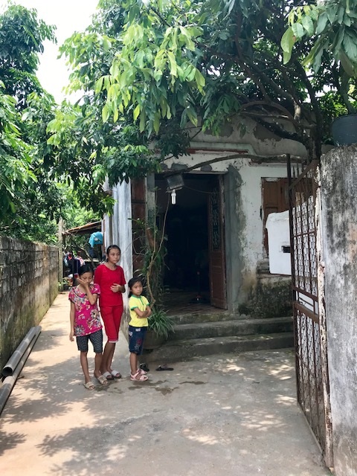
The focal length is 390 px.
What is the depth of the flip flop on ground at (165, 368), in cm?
513.3
